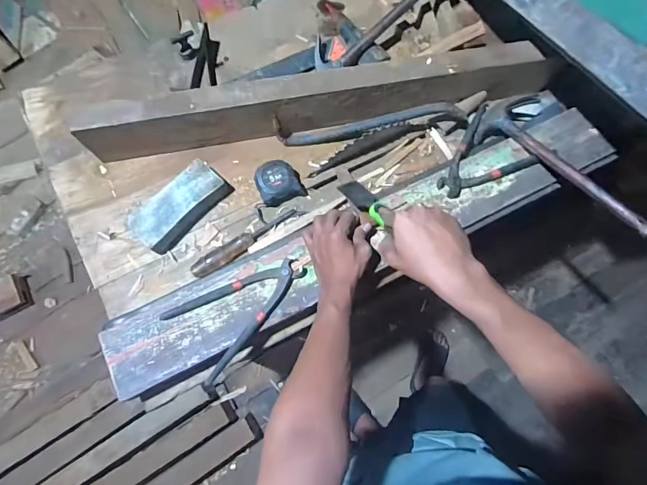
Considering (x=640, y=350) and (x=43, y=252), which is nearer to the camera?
(x=640, y=350)

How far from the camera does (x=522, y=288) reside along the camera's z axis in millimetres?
1461

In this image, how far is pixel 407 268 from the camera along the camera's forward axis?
42.4cm

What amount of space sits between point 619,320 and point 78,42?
8.243 ft

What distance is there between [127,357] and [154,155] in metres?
0.349

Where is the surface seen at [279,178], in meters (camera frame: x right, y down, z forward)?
(-0.076, -0.111, 0.668)

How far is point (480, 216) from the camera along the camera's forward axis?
25.31 inches

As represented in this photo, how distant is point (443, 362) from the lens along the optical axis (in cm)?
140.0

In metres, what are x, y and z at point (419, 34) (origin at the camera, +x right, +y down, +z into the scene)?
(0.189, -0.411, 0.767)

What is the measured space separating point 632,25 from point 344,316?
59.3cm

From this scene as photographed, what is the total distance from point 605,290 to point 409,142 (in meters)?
1.257

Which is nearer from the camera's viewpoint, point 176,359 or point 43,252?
point 176,359

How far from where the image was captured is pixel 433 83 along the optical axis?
65.5cm

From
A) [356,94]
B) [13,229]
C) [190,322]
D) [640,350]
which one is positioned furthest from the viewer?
[13,229]

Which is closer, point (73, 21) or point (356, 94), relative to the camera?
point (356, 94)

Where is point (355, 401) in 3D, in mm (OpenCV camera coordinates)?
(113, 558, 1360)

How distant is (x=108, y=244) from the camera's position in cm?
66.5

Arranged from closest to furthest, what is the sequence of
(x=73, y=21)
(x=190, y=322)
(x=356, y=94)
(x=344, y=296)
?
(x=344, y=296)
(x=190, y=322)
(x=356, y=94)
(x=73, y=21)

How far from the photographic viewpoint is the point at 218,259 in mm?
644

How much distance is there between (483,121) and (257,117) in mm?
408

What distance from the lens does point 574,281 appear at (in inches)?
56.28

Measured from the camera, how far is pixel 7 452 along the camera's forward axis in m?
1.282

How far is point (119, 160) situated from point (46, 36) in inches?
61.66
